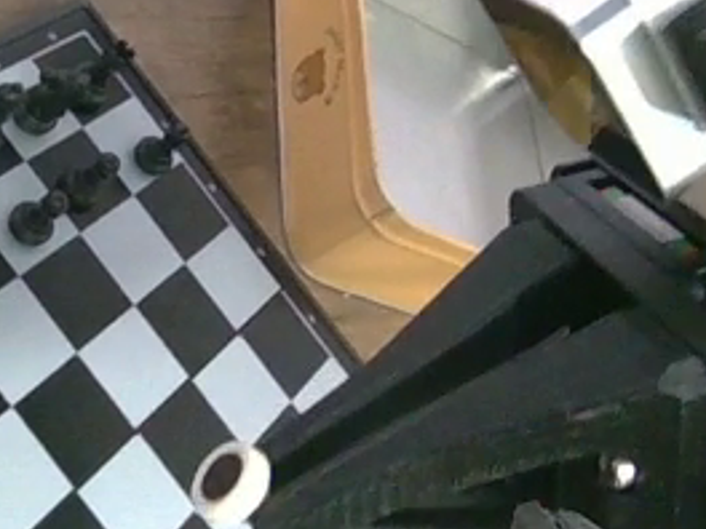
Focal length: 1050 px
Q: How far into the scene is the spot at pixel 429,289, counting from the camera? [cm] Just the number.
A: 46.2
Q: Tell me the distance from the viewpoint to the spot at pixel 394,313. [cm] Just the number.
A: 48.1
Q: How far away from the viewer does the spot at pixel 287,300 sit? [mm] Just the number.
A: 416
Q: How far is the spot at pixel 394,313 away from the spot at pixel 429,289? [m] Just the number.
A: 0.026
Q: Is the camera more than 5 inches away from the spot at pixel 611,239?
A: yes
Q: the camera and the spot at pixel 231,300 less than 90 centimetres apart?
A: yes
